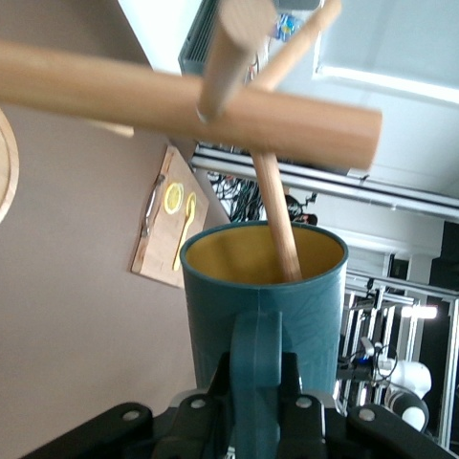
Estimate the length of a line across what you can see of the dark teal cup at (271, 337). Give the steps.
Physical size ≈ 6.7 cm
Endpoints: (193, 348), (340, 329)
Apparent size = √((340 − 193)² + (348 − 329)²) = 148 px
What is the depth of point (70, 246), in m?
0.454
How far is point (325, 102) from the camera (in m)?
0.139
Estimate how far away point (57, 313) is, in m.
0.453
